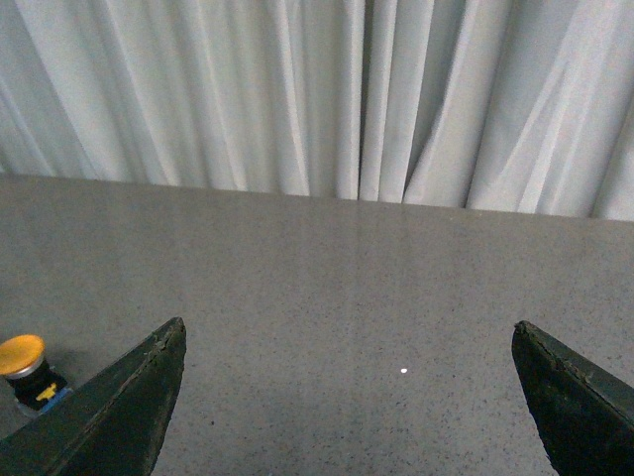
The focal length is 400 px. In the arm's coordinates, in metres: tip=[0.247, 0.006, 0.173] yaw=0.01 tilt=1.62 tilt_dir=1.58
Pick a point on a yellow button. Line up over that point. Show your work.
Yellow button: at (21, 351)
Going straight down, the gripper lands: below the image
Error right in the image: about -0.248 m
Error up in the image: about 0.159 m
Image right, in the arm's axes = (cos(yaw), sin(yaw)) = (cos(0.01), sin(0.01)) = (1.000, 0.010)
Image up, in the arm's axes = (-sin(yaw), cos(yaw)) = (-0.010, 1.000)
Move = error right * image right + error up * image up = -0.248 * (1.000, 0.010) + 0.159 * (-0.010, 1.000) = (-0.250, 0.157) m
New position = tip + move = (0.247, 0.006) + (-0.250, 0.157) = (-0.003, 0.163) m
Length of the move = sqrt((-0.250)^2 + 0.157^2) = 0.295 m
Lined up before the move (within 0.02 m)? 0.295 >= 0.02, so no
